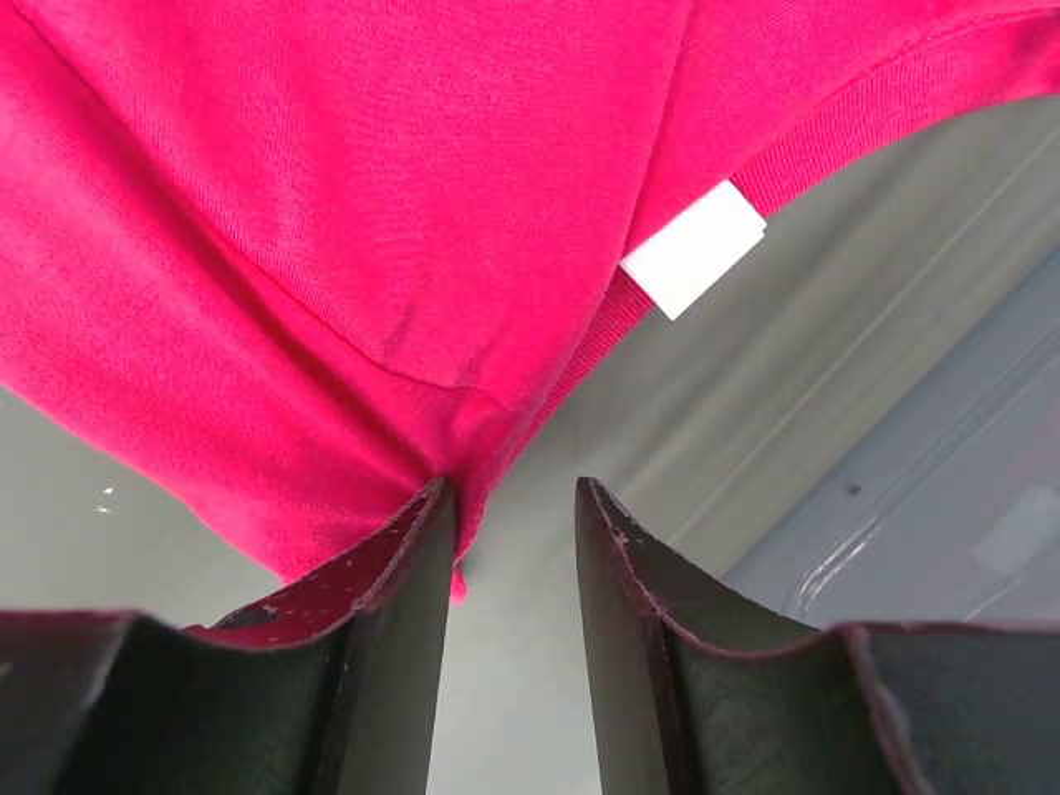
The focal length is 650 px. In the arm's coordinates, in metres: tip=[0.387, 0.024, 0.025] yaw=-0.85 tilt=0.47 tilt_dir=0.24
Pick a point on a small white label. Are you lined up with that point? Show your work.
Small white label: at (696, 249)
Going straight down, the gripper lands at: (510, 481)
Gap right in the picture ~ 0.041 m
Gap up in the picture ~ 0.052 m
Picture right, in the arm's axes = (cos(yaw), sin(yaw)) = (cos(-0.85), sin(-0.85)) = (0.660, -0.751)
Picture up, in the arm's axes = (-sin(yaw), cos(yaw)) = (0.751, 0.660)
Move = gap right * picture right + gap up * picture up = 0.041 * (0.660, -0.751) + 0.052 * (0.751, 0.660) = (0.066, 0.004) m
New position = tip + move = (0.387, 0.024) + (0.066, 0.004) = (0.453, 0.028) m
Distance to move = sqrt(0.066**2 + 0.004**2) = 0.066 m
Lined up (within 0.02 m)? 0.066 >= 0.02, so no
